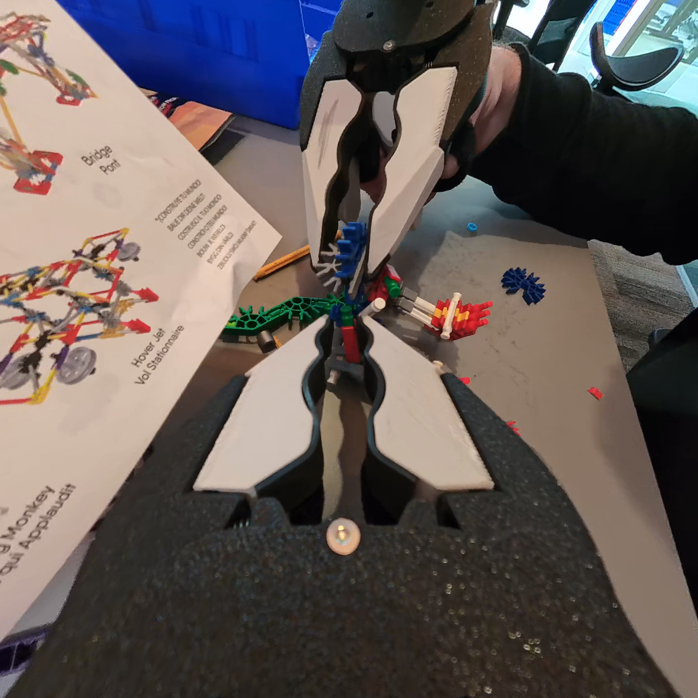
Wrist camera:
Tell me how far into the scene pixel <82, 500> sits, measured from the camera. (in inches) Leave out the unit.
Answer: 2.7
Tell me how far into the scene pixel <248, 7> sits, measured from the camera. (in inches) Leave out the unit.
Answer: 9.4
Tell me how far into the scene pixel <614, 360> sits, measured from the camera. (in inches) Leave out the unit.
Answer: 9.4
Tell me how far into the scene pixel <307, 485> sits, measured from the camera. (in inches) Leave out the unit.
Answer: 2.8
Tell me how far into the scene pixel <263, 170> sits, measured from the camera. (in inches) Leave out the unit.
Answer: 11.0
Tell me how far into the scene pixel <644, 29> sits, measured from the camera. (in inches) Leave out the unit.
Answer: 103.6
